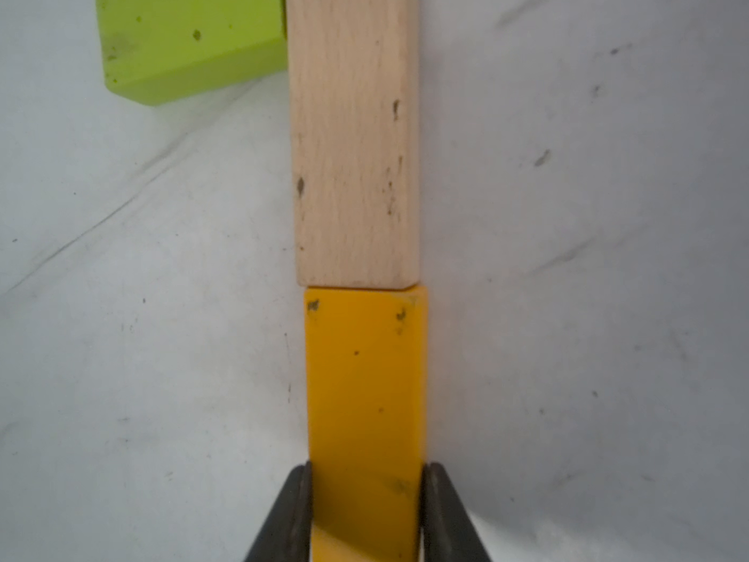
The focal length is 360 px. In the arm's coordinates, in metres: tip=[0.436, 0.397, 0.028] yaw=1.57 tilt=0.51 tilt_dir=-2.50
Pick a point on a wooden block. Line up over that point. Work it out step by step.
Wooden block: pixel (351, 1)
Spot straight below the gripper: (371, 485)
Error right in the picture ≈ 0.000 m
Error up in the picture ≈ 0.107 m
Picture right, in the arm's axes = (cos(yaw), sin(yaw)) = (cos(1.57), sin(1.57)) = (0.001, 1.000)
Picture up, in the arm's axes = (-sin(yaw), cos(yaw)) = (-1.000, 0.001)
Move = error right × picture right + error up × picture up = 0.000 × (0.001, 1.000) + 0.107 × (-1.000, 0.001) = (-0.107, 0.000) m
Target = tip + move = (0.436, 0.397) + (-0.107, 0.000) = (0.329, 0.397) m
Distance to move = √((-0.107)² + 0.000²) = 0.107 m
Lined up before moving (within 0.02 m)? 0.107 ≥ 0.02, so no
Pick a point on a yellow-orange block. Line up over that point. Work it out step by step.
Yellow-orange block: pixel (366, 328)
Spot straight below the gripper: (371, 485)
Error right in the picture ≈ 0.002 m
Error up in the picture ≈ 0.042 m
Picture right, in the arm's axes = (cos(yaw), sin(yaw)) = (cos(1.57), sin(1.57)) = (0.001, 1.000)
Picture up, in the arm's axes = (-sin(yaw), cos(yaw)) = (-1.000, 0.001)
Move = error right × picture right + error up × picture up = 0.002 × (0.001, 1.000) + 0.042 × (-1.000, 0.001) = (-0.042, 0.002) m
Target = tip + move = (0.436, 0.397) + (-0.042, 0.002) = (0.394, 0.399) m
Distance to move = √((-0.042)² + 0.002²) = 0.042 m
Lined up before moving (within 0.02 m)? 0.042 ≥ 0.02, so no
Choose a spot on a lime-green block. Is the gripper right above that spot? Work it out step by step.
Lime-green block: pixel (191, 19)
Spot straight below the gripper: (371, 485)
Error right in the picture ≈ -0.043 m
Error up in the picture ≈ 0.112 m
Picture right, in the arm's axes = (cos(yaw), sin(yaw)) = (cos(1.57), sin(1.57)) = (0.001, 1.000)
Picture up, in the arm's axes = (-sin(yaw), cos(yaw)) = (-1.000, 0.001)
Move = error right × picture right + error up × picture up = -0.043 × (0.001, 1.000) + 0.112 × (-1.000, 0.001) = (-0.112, -0.043) m
Target = tip + move = (0.436, 0.397) + (-0.112, -0.043) = (0.324, 0.354) m
Distance to move = √((-0.112)² + (-0.043)²) = 0.120 m
Lined up (within 0.02 m)? 0.120 ≥ 0.02, so no
